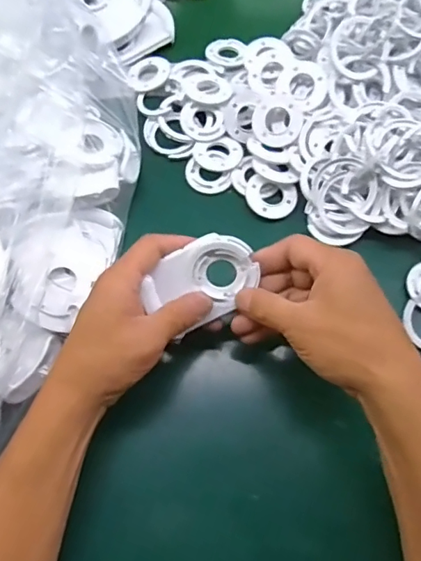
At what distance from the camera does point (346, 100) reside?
0.443 meters

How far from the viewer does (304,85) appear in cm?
44.6

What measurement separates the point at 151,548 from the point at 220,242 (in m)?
0.218

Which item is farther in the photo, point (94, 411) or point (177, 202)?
point (177, 202)

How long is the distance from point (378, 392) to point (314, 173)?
7.78 inches

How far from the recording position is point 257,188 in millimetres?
433

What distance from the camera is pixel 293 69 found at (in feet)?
1.452

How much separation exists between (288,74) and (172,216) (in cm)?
16.3

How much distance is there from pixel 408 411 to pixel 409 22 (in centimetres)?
34.0

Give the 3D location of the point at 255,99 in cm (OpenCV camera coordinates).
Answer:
(4.0, -16.2, 45.2)

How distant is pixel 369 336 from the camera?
0.969ft

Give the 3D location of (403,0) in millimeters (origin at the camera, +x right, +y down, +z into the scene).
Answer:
(163, -236, 428)

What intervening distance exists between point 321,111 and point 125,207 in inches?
7.49

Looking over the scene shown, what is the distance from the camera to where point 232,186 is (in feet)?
1.460

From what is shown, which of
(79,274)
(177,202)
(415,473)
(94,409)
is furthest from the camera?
(177,202)

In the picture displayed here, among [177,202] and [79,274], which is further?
[177,202]

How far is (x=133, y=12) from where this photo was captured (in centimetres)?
50.6

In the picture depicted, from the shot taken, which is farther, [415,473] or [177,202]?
[177,202]

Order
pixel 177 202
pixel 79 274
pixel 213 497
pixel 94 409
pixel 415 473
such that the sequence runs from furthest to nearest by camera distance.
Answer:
pixel 177 202 → pixel 79 274 → pixel 213 497 → pixel 94 409 → pixel 415 473

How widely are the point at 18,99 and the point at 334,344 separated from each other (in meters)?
0.312

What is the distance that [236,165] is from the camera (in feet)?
1.472

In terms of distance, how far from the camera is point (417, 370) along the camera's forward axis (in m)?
0.286

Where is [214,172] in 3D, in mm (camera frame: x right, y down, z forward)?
(3, -97, 448)
